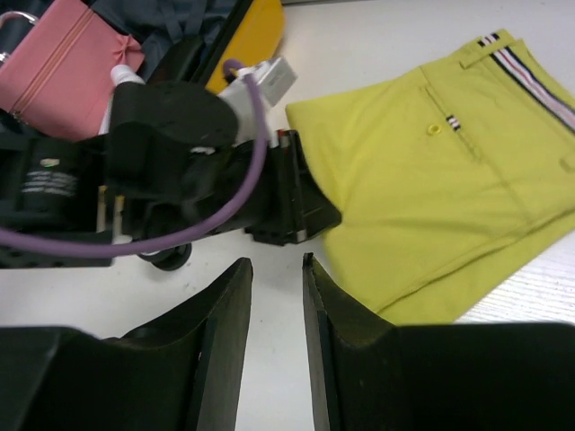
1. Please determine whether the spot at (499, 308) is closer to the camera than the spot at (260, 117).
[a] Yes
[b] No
b
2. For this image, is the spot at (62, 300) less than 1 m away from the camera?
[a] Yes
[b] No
a
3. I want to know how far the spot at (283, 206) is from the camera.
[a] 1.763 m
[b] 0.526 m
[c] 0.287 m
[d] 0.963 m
c
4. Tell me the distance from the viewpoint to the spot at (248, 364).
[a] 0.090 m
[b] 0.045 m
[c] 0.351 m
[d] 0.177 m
c
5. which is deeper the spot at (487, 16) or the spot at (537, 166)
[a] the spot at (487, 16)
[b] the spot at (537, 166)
a
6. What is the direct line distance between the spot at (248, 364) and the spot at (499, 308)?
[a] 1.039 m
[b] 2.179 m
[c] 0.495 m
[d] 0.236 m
d
